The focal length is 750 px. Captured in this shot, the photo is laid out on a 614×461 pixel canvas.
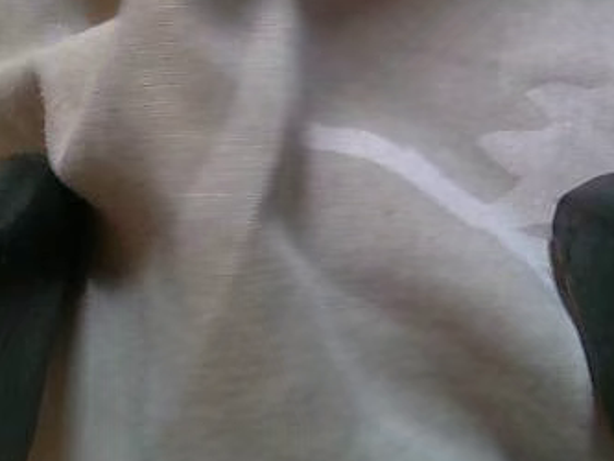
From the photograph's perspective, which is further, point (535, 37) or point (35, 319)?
point (535, 37)

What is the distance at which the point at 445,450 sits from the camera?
8.3cm

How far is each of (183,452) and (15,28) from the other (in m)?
0.064

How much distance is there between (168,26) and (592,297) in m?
0.060

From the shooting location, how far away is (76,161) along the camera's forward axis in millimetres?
79

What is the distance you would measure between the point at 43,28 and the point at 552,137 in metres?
0.072

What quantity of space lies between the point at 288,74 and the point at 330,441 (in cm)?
3.6

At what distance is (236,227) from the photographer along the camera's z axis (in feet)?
0.240

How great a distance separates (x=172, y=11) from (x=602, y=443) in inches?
2.66

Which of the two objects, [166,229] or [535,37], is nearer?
[166,229]

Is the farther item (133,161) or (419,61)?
(419,61)

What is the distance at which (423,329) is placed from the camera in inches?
3.38

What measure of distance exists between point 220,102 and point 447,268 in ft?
0.111

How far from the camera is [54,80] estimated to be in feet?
0.273

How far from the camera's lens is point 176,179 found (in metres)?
0.074

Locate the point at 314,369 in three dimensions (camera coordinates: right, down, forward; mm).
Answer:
(1, 13, 74)

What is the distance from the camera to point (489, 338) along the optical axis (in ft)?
0.292

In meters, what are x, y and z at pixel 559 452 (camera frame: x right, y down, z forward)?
(0.029, 0.025, 0.090)

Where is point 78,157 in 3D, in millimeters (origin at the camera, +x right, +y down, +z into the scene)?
(-25, -8, 78)

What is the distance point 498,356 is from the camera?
0.089m

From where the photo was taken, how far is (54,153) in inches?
3.26
